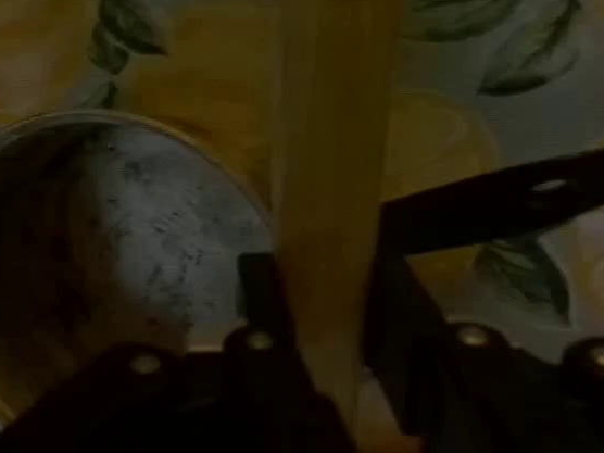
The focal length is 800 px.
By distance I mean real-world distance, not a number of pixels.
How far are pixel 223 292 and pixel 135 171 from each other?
0.067 metres

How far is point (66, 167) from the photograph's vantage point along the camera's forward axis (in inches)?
14.06

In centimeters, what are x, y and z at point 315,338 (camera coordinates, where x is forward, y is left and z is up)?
(17.0, -0.2, -2.3)

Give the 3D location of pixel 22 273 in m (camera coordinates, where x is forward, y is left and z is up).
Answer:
(0.373, 0.136, -0.023)

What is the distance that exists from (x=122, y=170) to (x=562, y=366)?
0.832ft

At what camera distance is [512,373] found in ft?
0.402

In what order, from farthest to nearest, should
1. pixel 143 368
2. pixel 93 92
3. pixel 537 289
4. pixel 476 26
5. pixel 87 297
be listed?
pixel 87 297
pixel 93 92
pixel 537 289
pixel 476 26
pixel 143 368

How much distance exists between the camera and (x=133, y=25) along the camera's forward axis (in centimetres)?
33.2

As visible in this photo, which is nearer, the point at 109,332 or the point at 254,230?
the point at 254,230

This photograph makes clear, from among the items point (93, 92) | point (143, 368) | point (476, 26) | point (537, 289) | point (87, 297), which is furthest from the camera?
point (87, 297)

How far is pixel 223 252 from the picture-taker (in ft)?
1.147

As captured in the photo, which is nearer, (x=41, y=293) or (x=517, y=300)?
(x=517, y=300)

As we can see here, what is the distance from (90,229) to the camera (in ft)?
1.190

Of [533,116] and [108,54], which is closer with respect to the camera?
[533,116]

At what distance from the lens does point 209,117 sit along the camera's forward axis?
13.24 inches

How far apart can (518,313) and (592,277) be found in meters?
0.030

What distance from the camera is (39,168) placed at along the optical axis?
0.355 meters

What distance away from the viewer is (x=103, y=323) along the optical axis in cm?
37.6

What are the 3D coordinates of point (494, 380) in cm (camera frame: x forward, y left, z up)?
(11.8, -2.7, -2.2)

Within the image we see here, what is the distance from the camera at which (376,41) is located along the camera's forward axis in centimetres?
13.0

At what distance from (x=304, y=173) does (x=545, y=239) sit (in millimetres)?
195

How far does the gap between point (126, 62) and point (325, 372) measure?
0.209 meters
